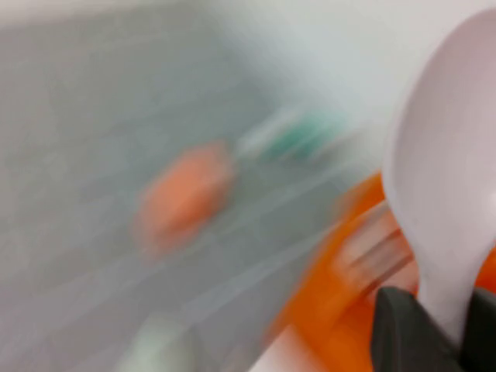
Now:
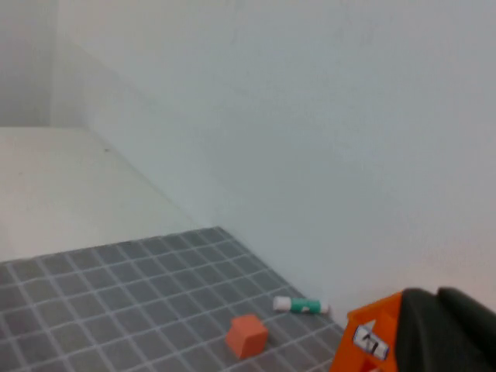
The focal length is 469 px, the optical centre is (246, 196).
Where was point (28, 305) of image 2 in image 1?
out of view
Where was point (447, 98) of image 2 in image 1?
out of view
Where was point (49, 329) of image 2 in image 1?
out of view
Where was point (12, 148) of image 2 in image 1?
out of view
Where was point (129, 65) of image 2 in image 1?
out of view
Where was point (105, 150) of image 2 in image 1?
out of view
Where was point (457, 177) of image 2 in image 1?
out of view
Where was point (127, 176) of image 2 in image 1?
out of view
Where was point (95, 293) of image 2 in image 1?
out of view
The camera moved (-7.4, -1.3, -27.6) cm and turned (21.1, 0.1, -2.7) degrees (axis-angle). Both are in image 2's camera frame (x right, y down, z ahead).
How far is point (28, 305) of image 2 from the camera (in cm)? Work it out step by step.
In image 1: out of view, so can't triangulate
Depth by eye ≈ 58.5 cm
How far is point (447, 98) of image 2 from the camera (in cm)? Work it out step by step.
In image 1: out of view, so can't triangulate
Depth by eye ≈ 54.7 cm
